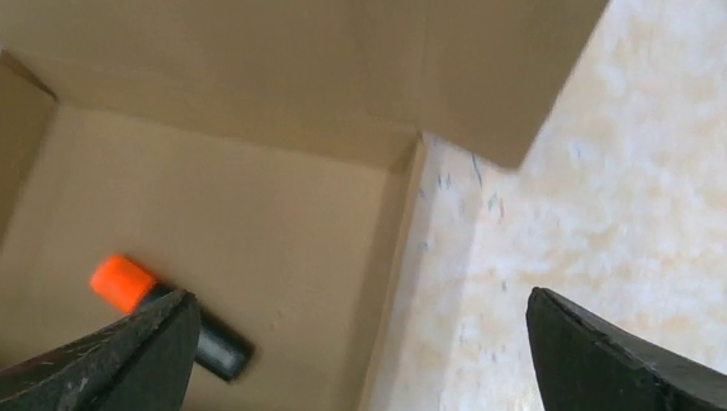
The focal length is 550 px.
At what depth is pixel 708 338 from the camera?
31.3 cm

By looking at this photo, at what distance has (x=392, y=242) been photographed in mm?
341

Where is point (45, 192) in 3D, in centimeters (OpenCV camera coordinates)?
(-21.0, -0.9, 36.5)

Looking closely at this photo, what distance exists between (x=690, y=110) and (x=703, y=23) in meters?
0.07

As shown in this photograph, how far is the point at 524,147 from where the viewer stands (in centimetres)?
26.5

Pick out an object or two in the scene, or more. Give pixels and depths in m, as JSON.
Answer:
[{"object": "wall", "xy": [387, 296], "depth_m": 0.295}]

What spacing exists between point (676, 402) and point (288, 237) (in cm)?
28.5

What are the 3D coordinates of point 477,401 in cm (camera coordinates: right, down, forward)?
(6.6, 11.4, 31.3)

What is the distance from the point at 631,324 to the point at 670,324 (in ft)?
0.08

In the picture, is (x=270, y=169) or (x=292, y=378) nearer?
(x=292, y=378)

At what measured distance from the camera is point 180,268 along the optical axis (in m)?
0.35

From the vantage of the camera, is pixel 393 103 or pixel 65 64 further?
pixel 65 64

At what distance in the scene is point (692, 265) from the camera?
324 millimetres

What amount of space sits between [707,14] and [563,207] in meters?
0.17

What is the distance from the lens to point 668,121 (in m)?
0.35

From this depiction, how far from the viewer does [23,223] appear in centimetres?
36.0

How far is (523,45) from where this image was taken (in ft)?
0.64

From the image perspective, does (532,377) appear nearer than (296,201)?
Yes
